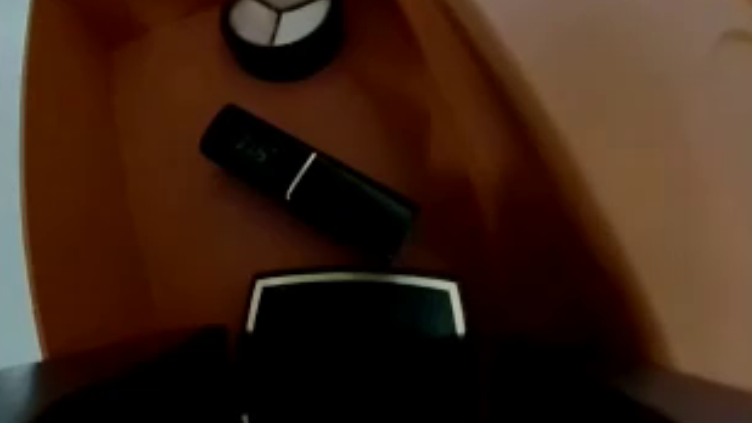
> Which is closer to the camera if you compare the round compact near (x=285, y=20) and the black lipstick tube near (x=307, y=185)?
the black lipstick tube
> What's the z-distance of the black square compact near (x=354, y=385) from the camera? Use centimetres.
roughly 9.4 centimetres
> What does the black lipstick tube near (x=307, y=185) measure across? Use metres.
roughly 0.020 metres
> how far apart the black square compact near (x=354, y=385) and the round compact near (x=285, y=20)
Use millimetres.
roughly 129 millimetres
